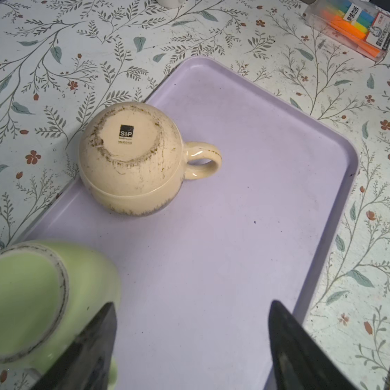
How far does the arm still need to advance before the fingertips are even with the green mug seen at (16, 297)? Write numbers in words.
Answer:
three centimetres
For this image, determine the depth of the lilac tray seen at (255, 188). Write numbers in words.
Answer:
twenty-eight centimetres
From fingertips to the beige mug seen at (132, 156), what's the distance? Write numbers in words.
Answer:
twelve centimetres
how far sideways is the lilac tray seen at (255, 188) from the tool tip
Write numbers in words.
Answer:
right: eight centimetres
Lateral shift needed to align the end effector with the green mug seen at (16, 297)? Write numbers in words.
Answer:
left: ten centimetres
